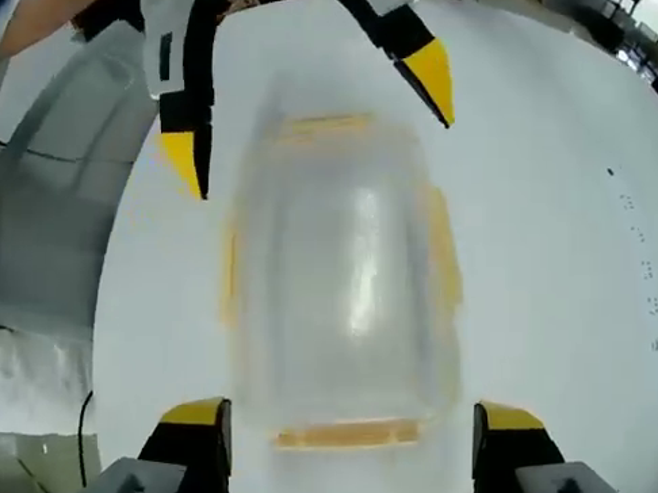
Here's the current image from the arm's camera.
the spot at column 188, row 228 depth: 23.9 cm
the spot at column 360, row 442 depth: 16.0 cm
the spot at column 237, row 182 depth: 25.0 cm
the spot at column 543, row 194 depth: 21.2 cm
the spot at column 351, row 161 depth: 24.2 cm
the spot at column 283, row 337 depth: 19.4 cm
